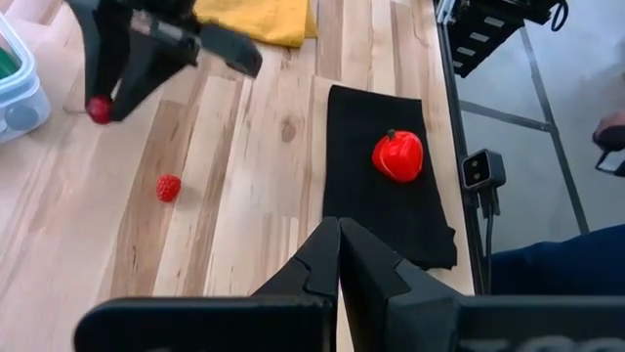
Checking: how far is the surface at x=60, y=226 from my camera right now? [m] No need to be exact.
Estimated at 0.29 m.
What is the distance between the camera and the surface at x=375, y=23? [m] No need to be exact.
Somewhere near 0.53 m.
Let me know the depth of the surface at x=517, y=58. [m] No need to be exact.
2.26 m or so.
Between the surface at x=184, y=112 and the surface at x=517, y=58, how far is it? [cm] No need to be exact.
It's about 261 cm.
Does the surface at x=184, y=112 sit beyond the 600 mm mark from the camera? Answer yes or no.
no
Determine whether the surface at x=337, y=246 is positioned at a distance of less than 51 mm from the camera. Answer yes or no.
no
